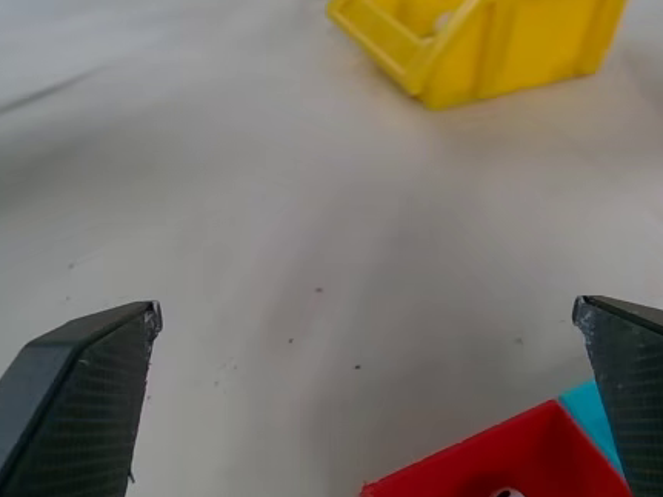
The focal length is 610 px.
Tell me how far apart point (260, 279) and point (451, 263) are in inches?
3.63

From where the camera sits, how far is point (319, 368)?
0.821 ft

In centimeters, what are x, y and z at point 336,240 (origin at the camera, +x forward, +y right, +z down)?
(30.6, 0.2, -0.4)

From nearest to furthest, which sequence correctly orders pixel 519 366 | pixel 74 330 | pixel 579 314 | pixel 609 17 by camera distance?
pixel 74 330 → pixel 579 314 → pixel 519 366 → pixel 609 17

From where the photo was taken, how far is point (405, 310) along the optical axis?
274 mm

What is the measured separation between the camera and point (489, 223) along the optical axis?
319mm

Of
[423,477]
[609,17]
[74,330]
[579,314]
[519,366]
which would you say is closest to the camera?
[74,330]

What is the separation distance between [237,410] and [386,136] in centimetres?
20.5

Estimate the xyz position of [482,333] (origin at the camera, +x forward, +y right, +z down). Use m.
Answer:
(0.265, 0.066, 0.037)

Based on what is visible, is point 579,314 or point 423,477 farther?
point 423,477

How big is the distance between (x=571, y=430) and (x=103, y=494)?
15.9 cm

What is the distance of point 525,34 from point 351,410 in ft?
0.890

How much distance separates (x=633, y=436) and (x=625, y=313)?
1.8 centimetres

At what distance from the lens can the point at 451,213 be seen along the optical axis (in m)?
0.325

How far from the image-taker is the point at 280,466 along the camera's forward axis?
0.219 m

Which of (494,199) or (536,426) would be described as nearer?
(536,426)

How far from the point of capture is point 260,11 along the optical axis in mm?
507

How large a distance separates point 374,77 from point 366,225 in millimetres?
157

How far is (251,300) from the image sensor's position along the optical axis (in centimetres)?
27.6

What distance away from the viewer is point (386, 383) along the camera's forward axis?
0.245 metres

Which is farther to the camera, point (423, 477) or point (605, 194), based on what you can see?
point (605, 194)

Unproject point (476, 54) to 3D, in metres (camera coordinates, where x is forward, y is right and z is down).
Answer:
(0.379, 0.089, -0.120)

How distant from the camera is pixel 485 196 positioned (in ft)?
1.102
